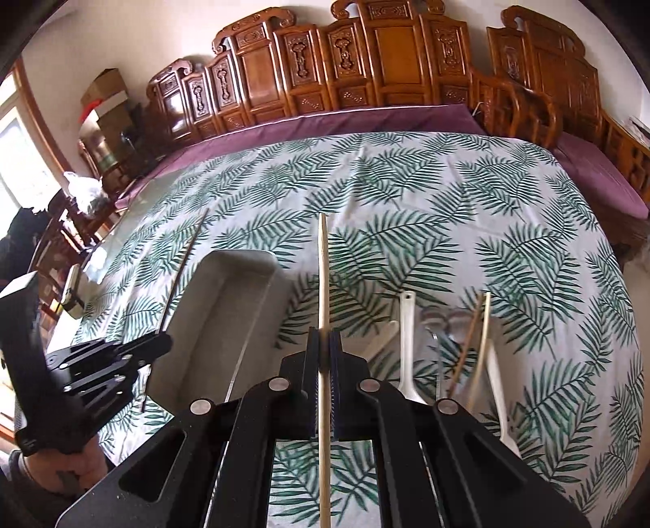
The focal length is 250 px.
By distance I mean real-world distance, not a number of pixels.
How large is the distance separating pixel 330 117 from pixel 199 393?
1122mm

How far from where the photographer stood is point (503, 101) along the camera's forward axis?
0.47 metres

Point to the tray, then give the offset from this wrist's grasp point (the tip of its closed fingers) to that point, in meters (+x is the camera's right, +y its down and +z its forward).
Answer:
[211,309], offset (-0.157, 0.012, 0.192)

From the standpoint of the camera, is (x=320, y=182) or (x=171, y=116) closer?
(x=320, y=182)

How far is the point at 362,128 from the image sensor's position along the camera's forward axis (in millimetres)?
819

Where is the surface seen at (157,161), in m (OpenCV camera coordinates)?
(-1.215, -0.818, 1.389)

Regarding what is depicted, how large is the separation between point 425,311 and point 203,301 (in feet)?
0.92

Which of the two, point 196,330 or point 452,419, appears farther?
point 196,330

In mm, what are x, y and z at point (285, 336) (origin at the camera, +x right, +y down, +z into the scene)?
(-44, 70, 277)

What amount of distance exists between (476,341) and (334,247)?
0.708ft

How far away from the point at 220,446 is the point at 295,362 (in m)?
0.04

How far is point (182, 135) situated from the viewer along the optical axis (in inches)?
52.82

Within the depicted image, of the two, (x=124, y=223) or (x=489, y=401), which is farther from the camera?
(x=124, y=223)

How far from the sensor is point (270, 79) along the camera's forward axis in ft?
3.27

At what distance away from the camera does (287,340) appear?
272 millimetres

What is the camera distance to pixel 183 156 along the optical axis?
123.0 centimetres

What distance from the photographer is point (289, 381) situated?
0.08 metres

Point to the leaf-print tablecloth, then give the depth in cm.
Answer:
(406, 195), 37.0 cm

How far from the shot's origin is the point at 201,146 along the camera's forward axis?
1.22 m

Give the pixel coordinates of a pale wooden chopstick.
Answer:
[323, 276]
